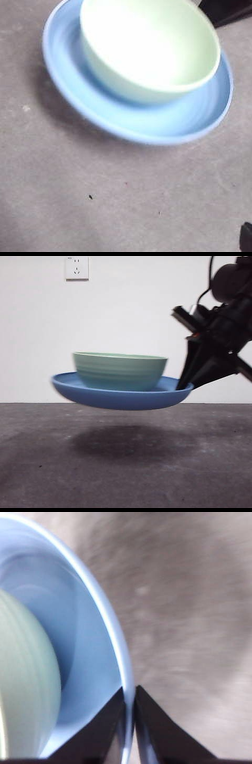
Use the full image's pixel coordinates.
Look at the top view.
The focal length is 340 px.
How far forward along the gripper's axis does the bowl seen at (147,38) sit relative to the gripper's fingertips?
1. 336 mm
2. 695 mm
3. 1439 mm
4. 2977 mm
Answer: 1.
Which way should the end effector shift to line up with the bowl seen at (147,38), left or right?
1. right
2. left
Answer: 1.
